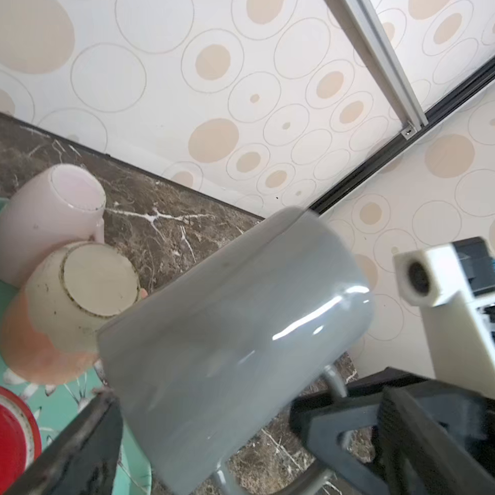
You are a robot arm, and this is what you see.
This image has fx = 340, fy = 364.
Would moving the grey mug located at (218,348) leftward in the camera view bring it horizontally closer to the pink mug located at (52,213)?
A: yes
B: no

A

If they were matching objects, which would take up fewer pixels in this wrist-camera shot, the grey mug located at (218,348) or the pink mug located at (52,213)?
A: the pink mug
B: the grey mug

A

Cutting the print down the middle and keeping only the right piece, would you still have most of the pink mug located at (52,213)?
A: yes
B: no

B

